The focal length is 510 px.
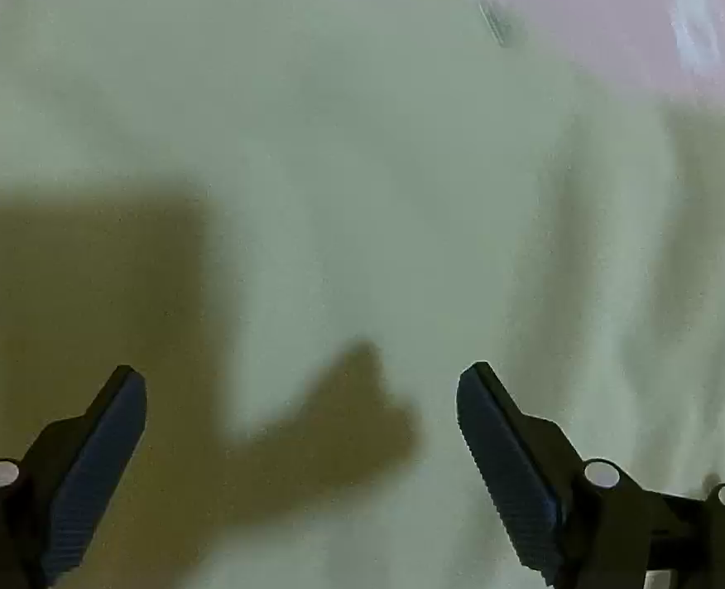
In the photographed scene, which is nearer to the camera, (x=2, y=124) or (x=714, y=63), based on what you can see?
(x=2, y=124)

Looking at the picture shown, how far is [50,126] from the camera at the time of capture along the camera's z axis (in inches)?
6.97

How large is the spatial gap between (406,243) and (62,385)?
163 millimetres

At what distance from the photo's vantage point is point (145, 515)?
0.203 meters

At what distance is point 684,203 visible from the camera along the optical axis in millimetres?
269

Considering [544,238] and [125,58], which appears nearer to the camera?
[125,58]

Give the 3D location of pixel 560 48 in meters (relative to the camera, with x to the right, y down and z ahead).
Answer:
(0.112, -0.128, 0.239)

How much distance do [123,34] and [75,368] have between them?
14.7 centimetres

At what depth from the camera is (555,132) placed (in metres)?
0.240

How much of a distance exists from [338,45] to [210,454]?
0.187 metres

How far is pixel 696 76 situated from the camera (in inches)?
11.01

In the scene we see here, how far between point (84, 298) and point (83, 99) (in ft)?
0.278

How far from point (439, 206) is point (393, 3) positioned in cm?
9.8

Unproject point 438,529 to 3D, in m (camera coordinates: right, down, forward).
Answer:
(0.042, 0.122, 0.244)

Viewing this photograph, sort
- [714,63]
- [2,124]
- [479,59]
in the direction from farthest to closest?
[714,63] → [479,59] → [2,124]

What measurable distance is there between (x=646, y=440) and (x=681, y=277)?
10.1cm

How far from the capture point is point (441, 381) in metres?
0.236

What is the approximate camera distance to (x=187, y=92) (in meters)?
0.189

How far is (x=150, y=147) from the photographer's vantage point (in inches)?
7.39

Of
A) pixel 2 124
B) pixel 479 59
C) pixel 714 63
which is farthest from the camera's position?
pixel 714 63

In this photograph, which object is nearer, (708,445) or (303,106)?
(303,106)

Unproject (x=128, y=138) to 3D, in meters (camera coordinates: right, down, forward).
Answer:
(-0.095, -0.063, 0.185)

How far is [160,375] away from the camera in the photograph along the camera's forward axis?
0.200 meters
